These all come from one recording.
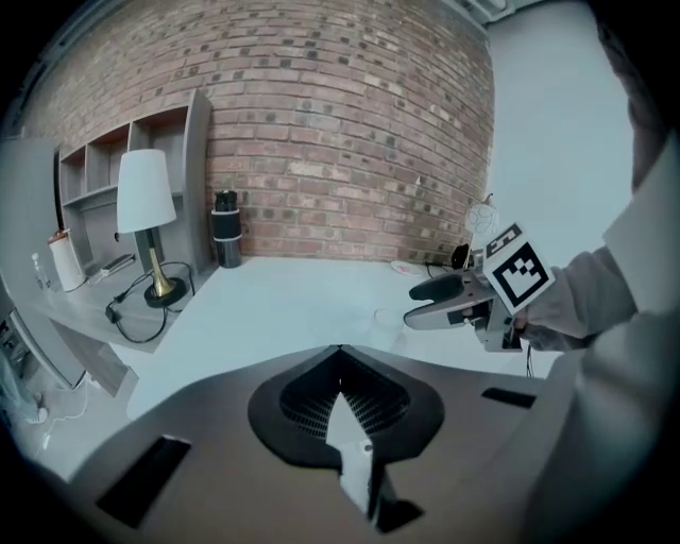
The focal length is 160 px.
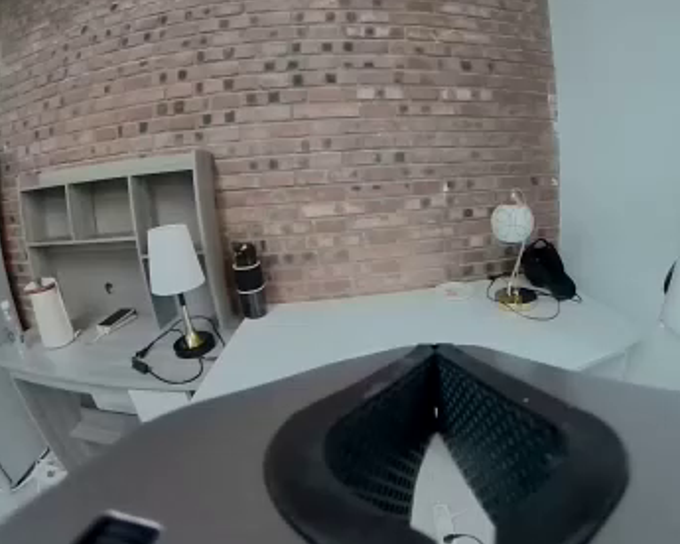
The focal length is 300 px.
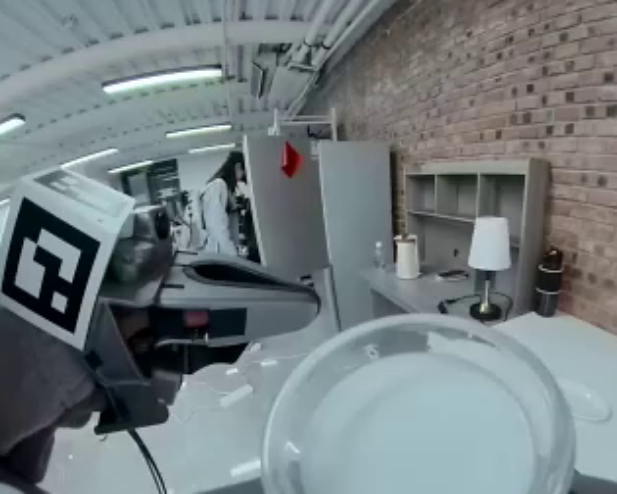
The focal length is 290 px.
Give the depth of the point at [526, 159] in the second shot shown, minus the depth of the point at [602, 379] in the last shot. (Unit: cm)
50.5 centimeters.
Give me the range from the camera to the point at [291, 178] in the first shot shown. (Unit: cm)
51.3 centimeters.
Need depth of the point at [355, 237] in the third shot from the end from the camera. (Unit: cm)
67.0 centimeters.
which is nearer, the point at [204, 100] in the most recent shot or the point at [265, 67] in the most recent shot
The point at [265, 67] in the most recent shot.
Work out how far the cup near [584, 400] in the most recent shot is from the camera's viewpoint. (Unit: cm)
41.6 centimeters.
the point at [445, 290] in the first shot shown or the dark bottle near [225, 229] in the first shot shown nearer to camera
The point at [445, 290] in the first shot shown.
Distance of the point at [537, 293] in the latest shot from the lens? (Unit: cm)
85.3 centimeters.
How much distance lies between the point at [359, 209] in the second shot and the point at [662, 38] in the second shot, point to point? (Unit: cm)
113.9 centimeters.
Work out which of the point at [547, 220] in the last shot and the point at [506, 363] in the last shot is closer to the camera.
The point at [506, 363] in the last shot.
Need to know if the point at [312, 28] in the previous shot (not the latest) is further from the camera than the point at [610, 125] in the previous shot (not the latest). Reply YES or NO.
YES.
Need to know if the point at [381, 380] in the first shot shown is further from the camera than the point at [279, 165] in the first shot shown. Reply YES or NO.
NO.
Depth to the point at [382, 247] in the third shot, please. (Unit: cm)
160.9 centimeters.
